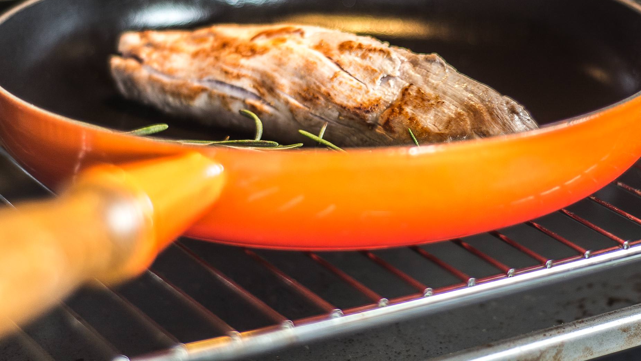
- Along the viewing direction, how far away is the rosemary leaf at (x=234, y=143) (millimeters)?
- Around 464 mm.
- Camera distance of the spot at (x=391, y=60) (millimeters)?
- It's roughly 464 mm from the lens.
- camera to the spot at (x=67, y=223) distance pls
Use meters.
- The camera is 0.33 m from the spot at (x=67, y=223).
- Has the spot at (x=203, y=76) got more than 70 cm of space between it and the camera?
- nope
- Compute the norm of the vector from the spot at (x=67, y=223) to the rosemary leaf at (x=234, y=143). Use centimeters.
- approx 14 cm
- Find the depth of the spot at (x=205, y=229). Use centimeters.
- 39 cm, roughly.
